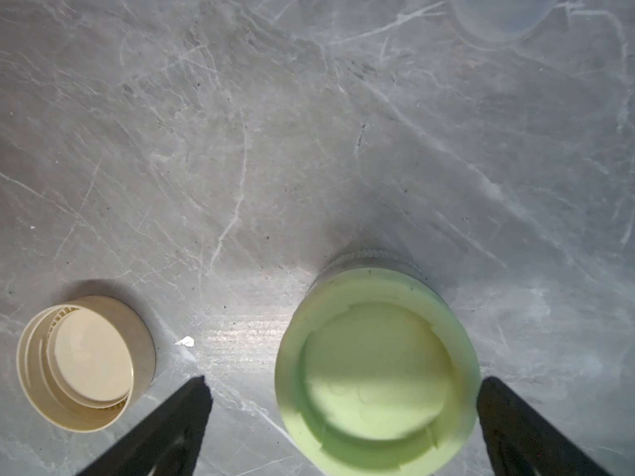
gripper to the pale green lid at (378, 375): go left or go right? right
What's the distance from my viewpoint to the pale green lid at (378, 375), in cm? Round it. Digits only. 11
